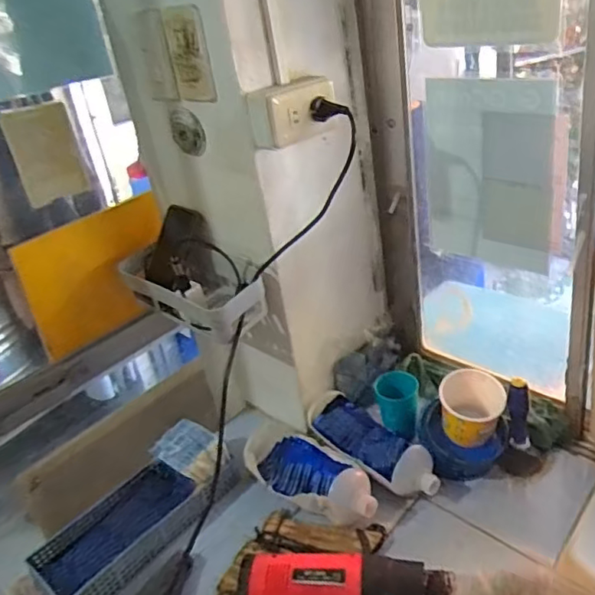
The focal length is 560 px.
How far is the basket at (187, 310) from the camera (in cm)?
90.1
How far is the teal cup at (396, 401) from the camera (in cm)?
94.1
